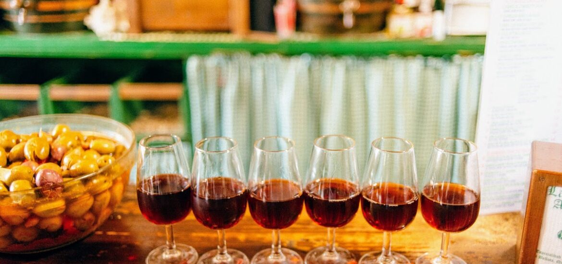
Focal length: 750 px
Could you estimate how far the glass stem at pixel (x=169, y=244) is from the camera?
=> 87.4 cm
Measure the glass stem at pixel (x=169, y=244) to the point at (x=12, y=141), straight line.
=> 22.8 cm
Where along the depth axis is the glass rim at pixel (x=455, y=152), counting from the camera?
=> 81.0 cm
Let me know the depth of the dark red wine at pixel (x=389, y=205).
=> 81.0 cm
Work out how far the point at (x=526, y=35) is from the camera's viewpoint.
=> 90.0 cm
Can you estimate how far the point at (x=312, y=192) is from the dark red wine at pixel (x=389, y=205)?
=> 8.5 cm
